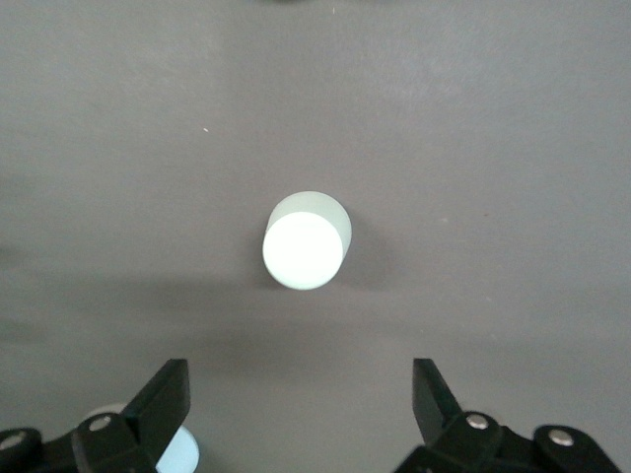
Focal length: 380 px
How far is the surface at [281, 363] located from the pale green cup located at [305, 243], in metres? Approx. 0.164 metres
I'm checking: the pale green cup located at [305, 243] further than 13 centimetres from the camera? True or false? True
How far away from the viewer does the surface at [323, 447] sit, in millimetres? Approx. 386 millimetres
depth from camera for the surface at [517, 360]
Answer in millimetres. Approx. 364 millimetres
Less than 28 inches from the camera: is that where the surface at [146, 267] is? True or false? True
